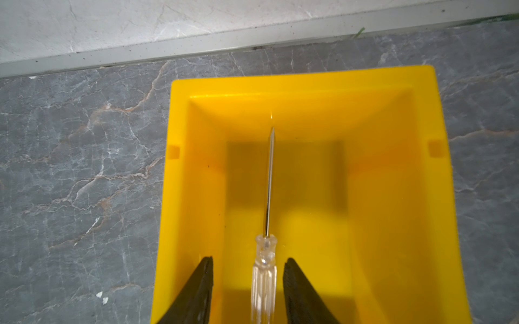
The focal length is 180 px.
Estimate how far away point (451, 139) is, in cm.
14.4
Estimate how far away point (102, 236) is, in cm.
16.7
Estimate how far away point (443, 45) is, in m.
0.157
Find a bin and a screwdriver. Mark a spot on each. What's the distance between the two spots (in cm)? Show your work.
Bin: at (309, 84), depth ≈ 8.4 cm
Screwdriver: at (268, 196), depth ≈ 14.9 cm
Difference across the image ≈ 6.2 cm
Depth difference = 14.9 − 8.4 = 6.5 cm
Total distance = √(difference across the image² + depth difference²) = √(6.2² + 6.5²) = 9.0 cm
